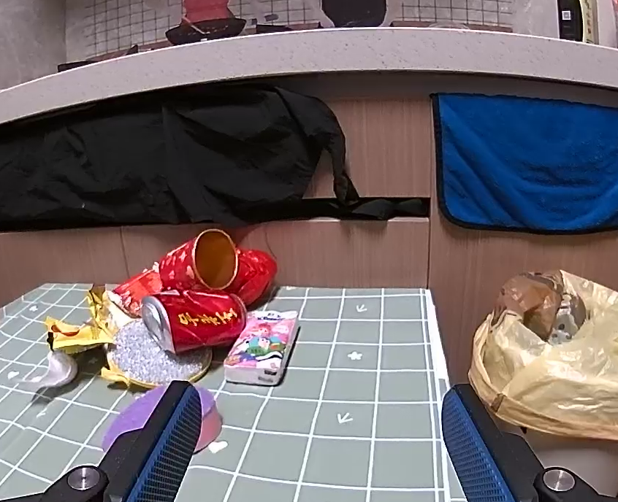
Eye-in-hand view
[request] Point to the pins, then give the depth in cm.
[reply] Pins not visible.
[request] Where in the image can you see the speckled counter?
[reply] (391, 58)
[request] Locate a black cloth and estimate the distance from the camera (cm).
[reply] (150, 164), 56.5 centimeters
[request] Give me the range from the camera to the blue towel near (552, 164). [cm]
[reply] Approximately 50.3 centimeters.
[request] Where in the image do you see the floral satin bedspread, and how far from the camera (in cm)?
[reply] Can't see any floral satin bedspread.
